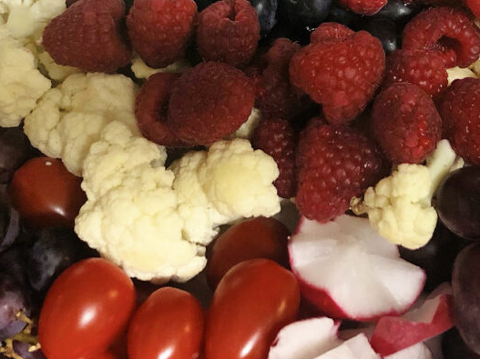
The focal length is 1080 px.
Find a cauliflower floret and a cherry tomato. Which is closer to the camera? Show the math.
Cauliflower floret: pixel (80, 115), depth ≈ 28.1 cm
Cherry tomato: pixel (248, 316), depth ≈ 25.3 cm
Compare the depths: 25.3 < 28.1
Closer: cherry tomato
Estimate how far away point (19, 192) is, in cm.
28.3
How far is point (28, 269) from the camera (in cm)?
26.9
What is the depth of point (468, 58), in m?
0.285
